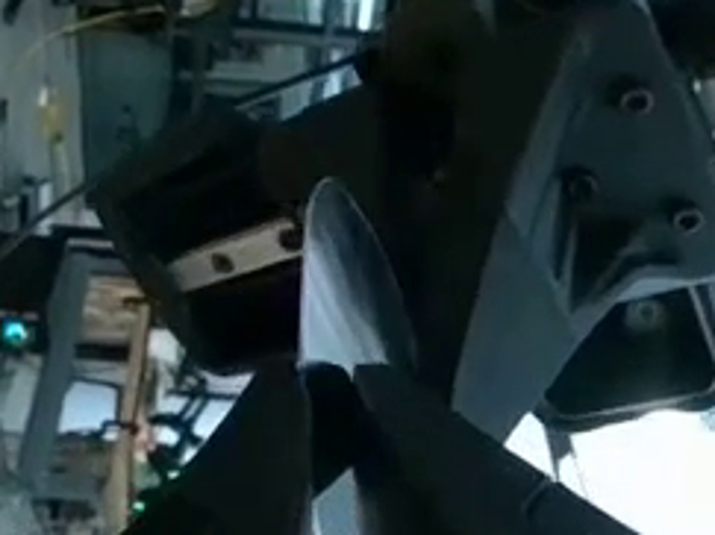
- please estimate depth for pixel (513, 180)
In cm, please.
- The depth is 15.0 cm.
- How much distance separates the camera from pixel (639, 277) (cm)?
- Roughly 18.2 cm from the viewpoint.
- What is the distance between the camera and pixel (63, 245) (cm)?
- Roughly 384.6 cm.
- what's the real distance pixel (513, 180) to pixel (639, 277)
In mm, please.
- Looks like 45 mm.
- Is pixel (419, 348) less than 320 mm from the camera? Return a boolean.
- True
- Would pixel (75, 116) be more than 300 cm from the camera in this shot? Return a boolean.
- True
